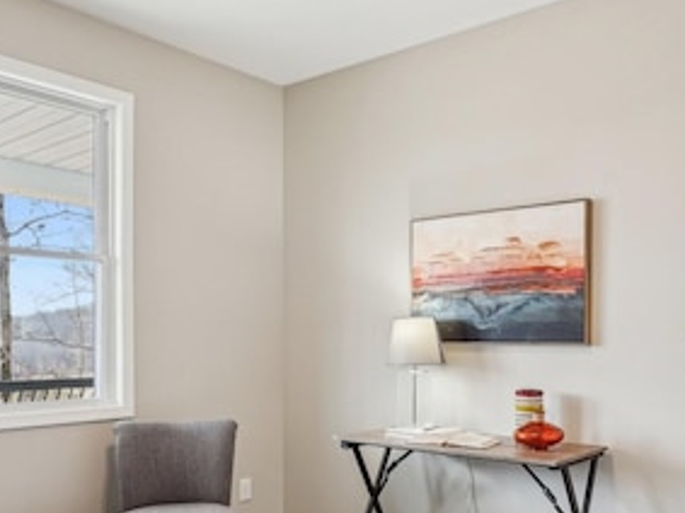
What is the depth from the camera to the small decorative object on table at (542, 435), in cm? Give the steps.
Edges: (513, 435), (564, 435)
Actual size parallel to the image plane ≈ 21.3 cm
Size in pixels = 564 − 513 = 51 px
Focal length ≈ 720 px
Distance from the camera = focal length × actual size ÷ size in pixels = 720 × 21.3 ÷ 51 = 300.7 cm
